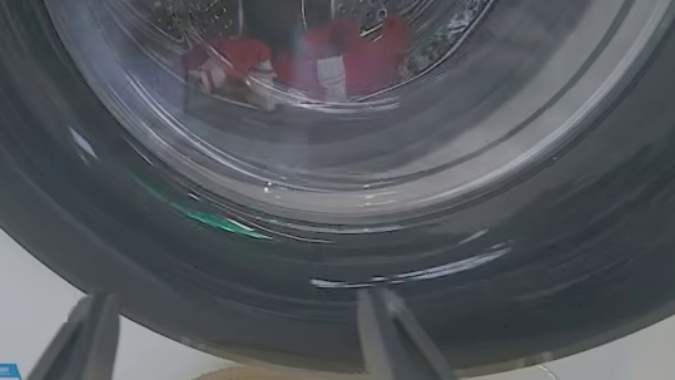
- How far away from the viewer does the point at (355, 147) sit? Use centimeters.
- The point at (355, 147) sits about 38.4 centimetres away.
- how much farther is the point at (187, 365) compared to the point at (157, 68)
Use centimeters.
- That's about 8.7 centimetres.
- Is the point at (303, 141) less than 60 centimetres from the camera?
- yes
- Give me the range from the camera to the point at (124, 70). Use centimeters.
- Looks like 34.5 centimetres.
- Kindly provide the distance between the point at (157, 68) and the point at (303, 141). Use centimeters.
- roughly 10.1 centimetres
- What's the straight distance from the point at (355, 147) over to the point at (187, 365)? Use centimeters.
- approx 21.4 centimetres
